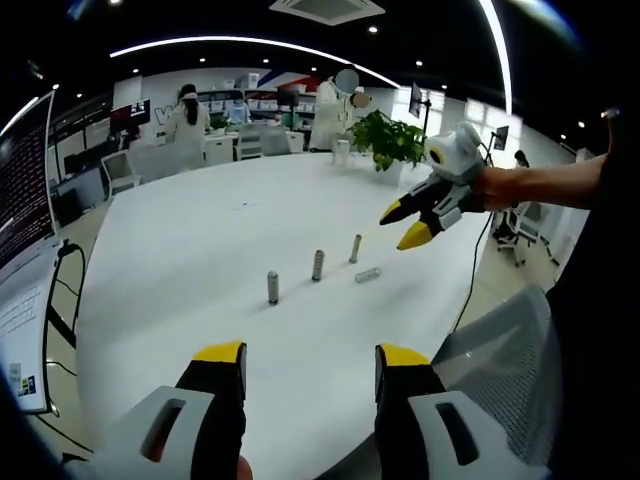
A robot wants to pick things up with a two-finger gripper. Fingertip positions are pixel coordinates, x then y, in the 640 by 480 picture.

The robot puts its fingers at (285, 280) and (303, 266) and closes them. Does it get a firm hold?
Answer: No

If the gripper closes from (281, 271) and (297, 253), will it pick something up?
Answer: No

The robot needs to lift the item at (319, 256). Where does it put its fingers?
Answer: [[301, 266], [333, 267]]

